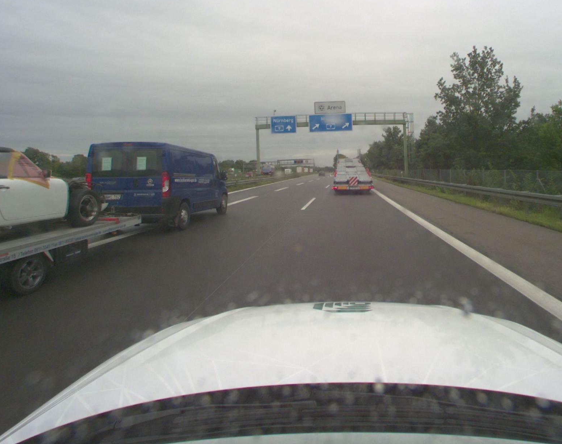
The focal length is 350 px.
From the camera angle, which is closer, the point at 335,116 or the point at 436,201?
the point at 436,201

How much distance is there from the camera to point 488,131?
2379 centimetres

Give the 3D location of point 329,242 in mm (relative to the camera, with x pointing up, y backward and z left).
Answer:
(-406, -7514, -1058)

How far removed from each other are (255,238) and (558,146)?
29225 mm

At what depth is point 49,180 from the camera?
7.75 meters

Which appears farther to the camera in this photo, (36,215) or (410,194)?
(410,194)

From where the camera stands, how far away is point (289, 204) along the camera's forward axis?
1576cm

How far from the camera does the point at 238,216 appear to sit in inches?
490

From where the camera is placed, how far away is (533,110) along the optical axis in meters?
22.3

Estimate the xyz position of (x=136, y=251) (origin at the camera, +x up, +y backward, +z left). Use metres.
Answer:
(-0.50, -7.53, 2.71)

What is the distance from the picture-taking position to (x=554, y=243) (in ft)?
20.8

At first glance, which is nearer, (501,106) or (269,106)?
(501,106)

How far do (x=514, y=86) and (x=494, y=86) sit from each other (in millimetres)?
2973

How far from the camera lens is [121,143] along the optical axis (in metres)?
7.50

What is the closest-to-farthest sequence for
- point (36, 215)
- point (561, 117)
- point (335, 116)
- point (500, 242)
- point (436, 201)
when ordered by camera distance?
point (36, 215) → point (500, 242) → point (436, 201) → point (561, 117) → point (335, 116)

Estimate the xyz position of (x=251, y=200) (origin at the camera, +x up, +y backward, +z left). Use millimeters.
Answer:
(1103, -18451, 1392)

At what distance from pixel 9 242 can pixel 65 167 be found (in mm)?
3022

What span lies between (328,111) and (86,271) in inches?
1581

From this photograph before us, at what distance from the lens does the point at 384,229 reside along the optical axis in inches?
341

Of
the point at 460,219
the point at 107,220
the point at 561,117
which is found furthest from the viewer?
the point at 561,117

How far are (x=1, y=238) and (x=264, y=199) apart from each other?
1402 cm

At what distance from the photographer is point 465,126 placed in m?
25.1

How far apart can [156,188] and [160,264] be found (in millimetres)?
2648
